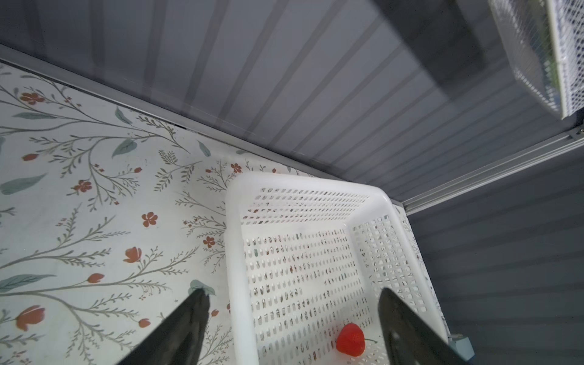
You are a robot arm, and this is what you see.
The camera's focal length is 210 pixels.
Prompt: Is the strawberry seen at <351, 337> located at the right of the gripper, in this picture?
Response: yes

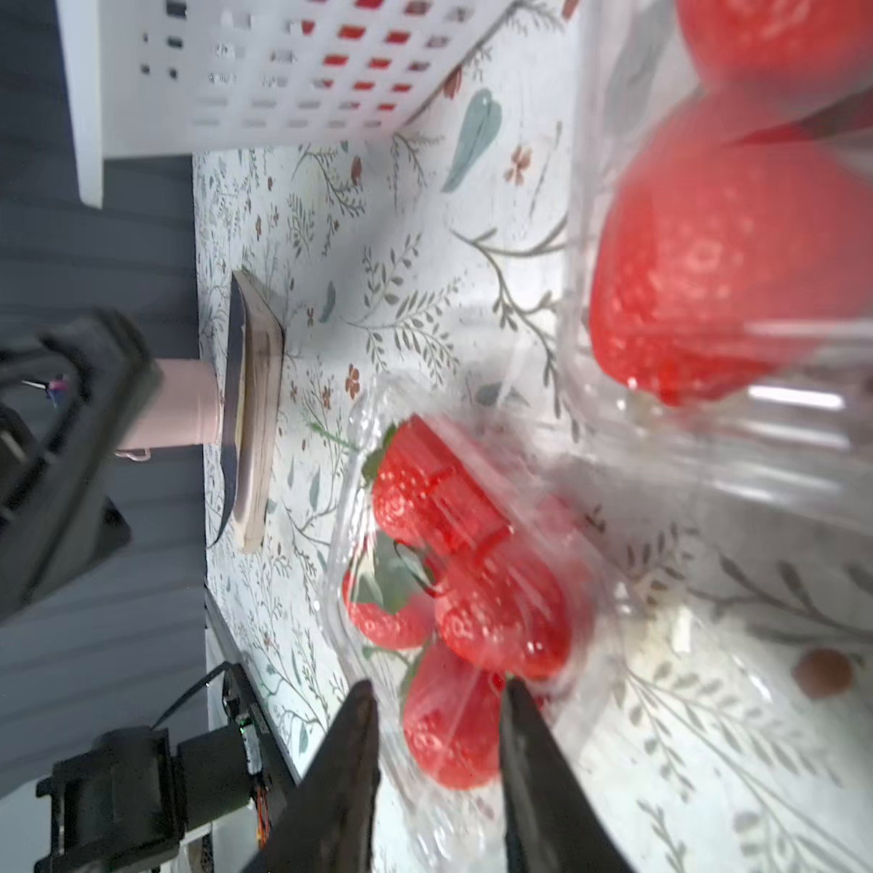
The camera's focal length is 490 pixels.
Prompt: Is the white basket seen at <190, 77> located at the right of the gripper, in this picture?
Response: no

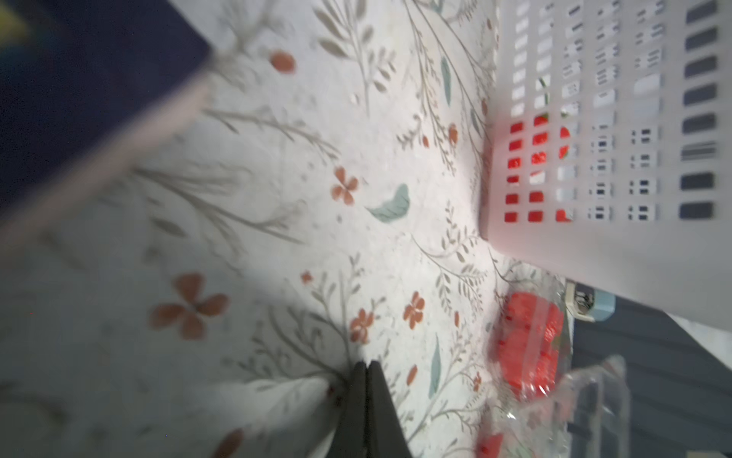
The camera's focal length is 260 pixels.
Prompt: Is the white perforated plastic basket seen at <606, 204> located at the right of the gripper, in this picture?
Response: yes

